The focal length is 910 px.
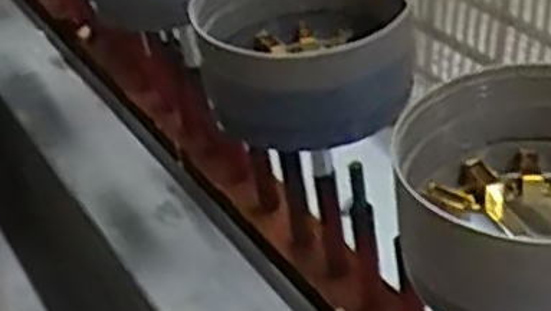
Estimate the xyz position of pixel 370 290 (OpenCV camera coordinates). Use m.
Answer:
(0.069, 0.098, 0.660)

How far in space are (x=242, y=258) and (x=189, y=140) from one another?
0.575ft

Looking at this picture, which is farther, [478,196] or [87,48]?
[87,48]

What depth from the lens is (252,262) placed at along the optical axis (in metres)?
0.76

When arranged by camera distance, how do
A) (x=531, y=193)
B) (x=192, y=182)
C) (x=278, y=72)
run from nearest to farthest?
(x=531, y=193) → (x=278, y=72) → (x=192, y=182)

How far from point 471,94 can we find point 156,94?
55.5cm

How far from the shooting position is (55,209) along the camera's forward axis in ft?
4.17

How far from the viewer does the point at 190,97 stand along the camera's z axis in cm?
85.2

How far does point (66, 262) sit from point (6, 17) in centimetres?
36.4

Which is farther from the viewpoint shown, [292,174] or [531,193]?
[292,174]

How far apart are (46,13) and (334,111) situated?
2.770 feet

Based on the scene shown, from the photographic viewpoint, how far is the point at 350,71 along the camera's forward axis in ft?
1.74

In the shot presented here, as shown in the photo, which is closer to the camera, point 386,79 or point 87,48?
point 386,79

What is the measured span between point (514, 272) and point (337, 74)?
0.610 ft

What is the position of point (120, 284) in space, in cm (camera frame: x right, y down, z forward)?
(-22.8, 19.0, 137.1)

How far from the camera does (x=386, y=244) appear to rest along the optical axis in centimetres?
62.8

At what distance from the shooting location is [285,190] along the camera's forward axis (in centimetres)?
74.7

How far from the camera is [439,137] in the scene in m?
0.46

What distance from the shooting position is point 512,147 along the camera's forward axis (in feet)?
1.58

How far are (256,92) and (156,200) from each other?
1.105 feet

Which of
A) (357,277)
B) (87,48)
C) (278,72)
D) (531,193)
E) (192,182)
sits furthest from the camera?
(87,48)

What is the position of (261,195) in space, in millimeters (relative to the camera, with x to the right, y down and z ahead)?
(-12, 34, 792)

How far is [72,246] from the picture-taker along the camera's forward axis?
132.7 centimetres
